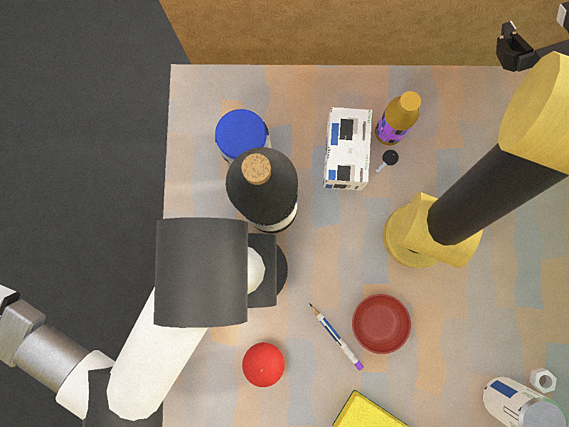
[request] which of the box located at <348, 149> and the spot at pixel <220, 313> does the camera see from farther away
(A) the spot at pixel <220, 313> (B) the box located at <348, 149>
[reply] B
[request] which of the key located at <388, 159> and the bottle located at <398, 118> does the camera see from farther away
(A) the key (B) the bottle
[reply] A
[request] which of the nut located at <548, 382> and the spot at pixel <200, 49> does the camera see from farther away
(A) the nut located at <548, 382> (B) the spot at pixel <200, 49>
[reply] B
